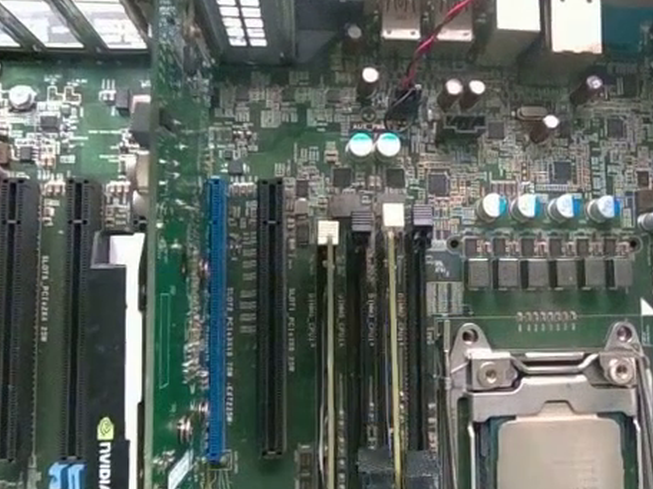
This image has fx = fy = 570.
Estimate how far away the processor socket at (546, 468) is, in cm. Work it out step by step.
Physical size ≈ 4.4 cm
Edge pixels: (497, 468), (623, 468)
Size in pixels = 623 − 497 = 126 px
Depth = focal length × physical size / size in pixels = 570 × 4.4 / 126 = 19.9 cm
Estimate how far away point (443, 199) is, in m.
0.200
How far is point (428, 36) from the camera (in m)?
0.191
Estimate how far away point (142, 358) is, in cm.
12.1
